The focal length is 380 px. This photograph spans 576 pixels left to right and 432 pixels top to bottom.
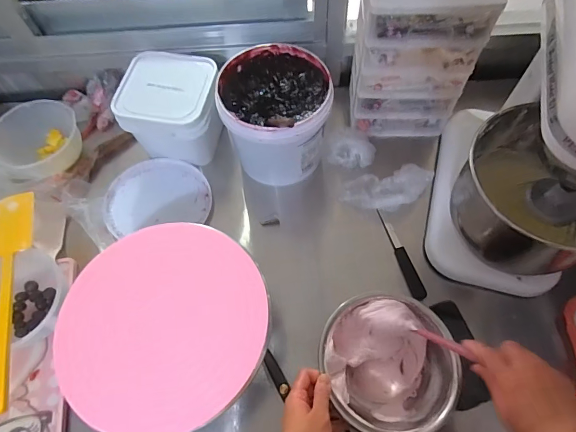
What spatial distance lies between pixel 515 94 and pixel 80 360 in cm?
77.3

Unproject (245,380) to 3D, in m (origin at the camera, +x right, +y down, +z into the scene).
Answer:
(-0.056, 0.217, 0.504)

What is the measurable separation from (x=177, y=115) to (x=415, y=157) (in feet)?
1.619

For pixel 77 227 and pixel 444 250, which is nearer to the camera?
pixel 444 250

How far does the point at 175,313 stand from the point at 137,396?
111 mm

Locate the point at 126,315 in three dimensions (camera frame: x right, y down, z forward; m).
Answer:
(-0.219, 0.135, 0.527)

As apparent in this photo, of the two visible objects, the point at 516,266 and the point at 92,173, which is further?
the point at 92,173

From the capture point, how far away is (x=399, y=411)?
1.848 ft

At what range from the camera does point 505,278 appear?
2.107 ft

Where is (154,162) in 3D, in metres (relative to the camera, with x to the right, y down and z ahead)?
(-0.268, -0.107, 0.784)

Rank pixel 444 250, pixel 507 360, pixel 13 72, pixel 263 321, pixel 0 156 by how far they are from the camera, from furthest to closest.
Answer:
pixel 13 72, pixel 0 156, pixel 444 250, pixel 263 321, pixel 507 360

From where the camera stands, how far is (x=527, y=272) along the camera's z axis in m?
0.579

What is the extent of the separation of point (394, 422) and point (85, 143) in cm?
79.3

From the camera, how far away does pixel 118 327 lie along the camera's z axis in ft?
1.710

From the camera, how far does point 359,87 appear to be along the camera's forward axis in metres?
0.713

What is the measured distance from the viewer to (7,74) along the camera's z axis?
867mm

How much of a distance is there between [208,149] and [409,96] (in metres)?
0.413

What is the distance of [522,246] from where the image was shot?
56.0cm

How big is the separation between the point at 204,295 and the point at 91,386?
0.583 ft

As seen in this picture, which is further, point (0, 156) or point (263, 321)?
point (0, 156)

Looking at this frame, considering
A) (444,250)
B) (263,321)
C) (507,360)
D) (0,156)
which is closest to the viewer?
(507,360)

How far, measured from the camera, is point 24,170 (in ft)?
2.564

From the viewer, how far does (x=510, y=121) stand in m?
0.552
